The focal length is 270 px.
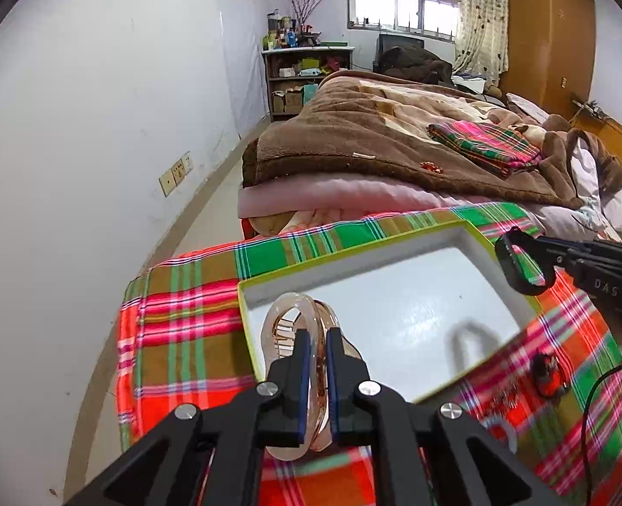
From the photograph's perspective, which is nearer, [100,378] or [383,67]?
[100,378]

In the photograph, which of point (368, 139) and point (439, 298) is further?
point (368, 139)

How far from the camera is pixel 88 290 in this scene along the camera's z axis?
60.4 centimetres

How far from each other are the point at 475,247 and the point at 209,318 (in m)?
0.315

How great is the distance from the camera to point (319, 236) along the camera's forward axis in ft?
1.044

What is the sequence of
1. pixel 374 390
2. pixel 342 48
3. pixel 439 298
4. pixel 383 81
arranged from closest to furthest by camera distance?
pixel 374 390
pixel 439 298
pixel 383 81
pixel 342 48

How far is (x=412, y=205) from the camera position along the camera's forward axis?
44.7 centimetres

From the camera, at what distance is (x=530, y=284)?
0.151 m

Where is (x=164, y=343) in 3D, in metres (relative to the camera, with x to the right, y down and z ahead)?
(-0.147, 0.088, 0.225)

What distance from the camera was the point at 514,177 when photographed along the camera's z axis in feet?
1.696

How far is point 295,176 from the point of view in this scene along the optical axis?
449mm

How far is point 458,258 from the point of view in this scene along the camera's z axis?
0.287 meters

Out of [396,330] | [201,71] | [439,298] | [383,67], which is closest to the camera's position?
[396,330]

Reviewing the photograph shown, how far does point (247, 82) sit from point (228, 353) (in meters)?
1.925

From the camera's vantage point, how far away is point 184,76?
0.927 m

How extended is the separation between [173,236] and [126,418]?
3.302 feet

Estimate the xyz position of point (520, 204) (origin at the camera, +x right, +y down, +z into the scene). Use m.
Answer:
(0.470, -0.117, 0.457)

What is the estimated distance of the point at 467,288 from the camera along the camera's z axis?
0.257m

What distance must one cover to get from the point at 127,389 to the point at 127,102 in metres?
0.935

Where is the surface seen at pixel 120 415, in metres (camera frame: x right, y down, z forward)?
(-0.184, 0.151, 0.168)

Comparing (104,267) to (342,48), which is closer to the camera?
(104,267)

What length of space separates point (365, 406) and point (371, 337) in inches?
6.42

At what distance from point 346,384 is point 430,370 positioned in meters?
0.159
